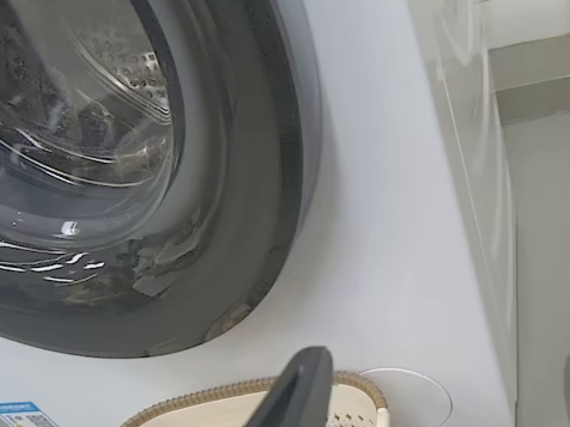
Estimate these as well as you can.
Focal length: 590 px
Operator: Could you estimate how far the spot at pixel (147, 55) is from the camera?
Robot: 47.0 centimetres.
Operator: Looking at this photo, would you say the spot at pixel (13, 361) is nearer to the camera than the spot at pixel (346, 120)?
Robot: No.
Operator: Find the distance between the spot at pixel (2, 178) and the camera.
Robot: 57.1 centimetres.
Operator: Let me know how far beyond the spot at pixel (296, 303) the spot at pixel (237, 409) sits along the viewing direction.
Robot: 7.7 centimetres.
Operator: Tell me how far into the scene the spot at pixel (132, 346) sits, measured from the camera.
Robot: 53.9 centimetres.
